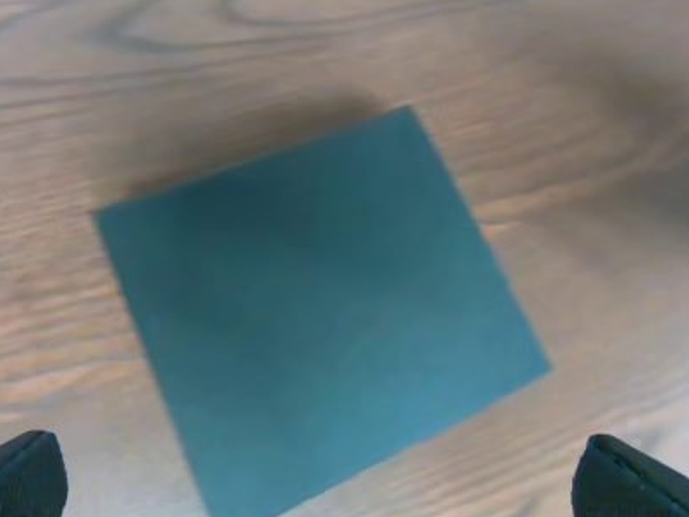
As far as I can tell, pixel x=248, y=4 is 17.7 inches from the camera.
Pixel x=548, y=249 has a depth from the camera of 17.5 inches.
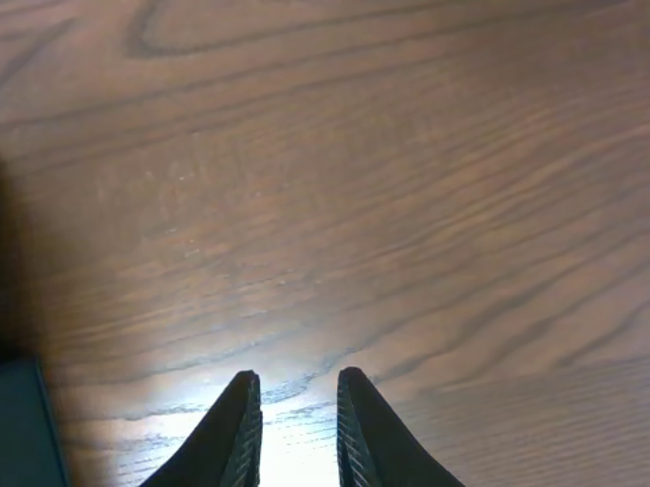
As far as I can tell, pixel x=530, y=117 is 10.0 inches from the camera.
Pixel x=240, y=50 has a depth from the camera of 10.5 inches.
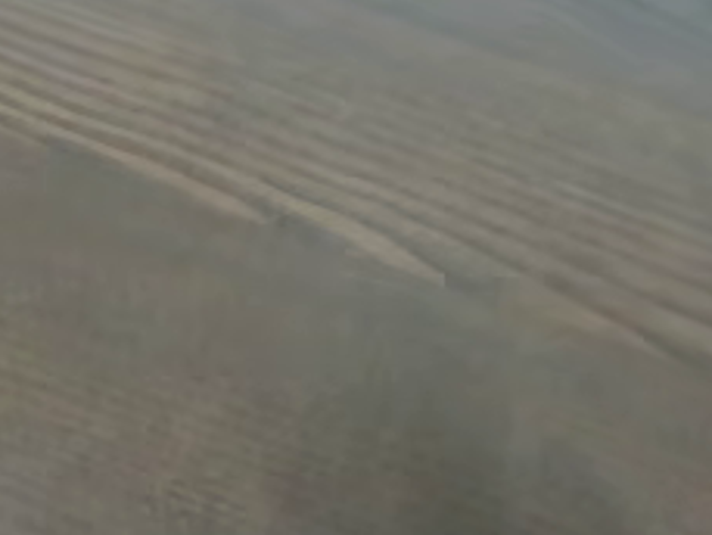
As far as I can tell, pixel x=676, y=38 is 18.2 inches from the camera.
Pixel x=91, y=54 has a depth from the camera of 14.8 inches.
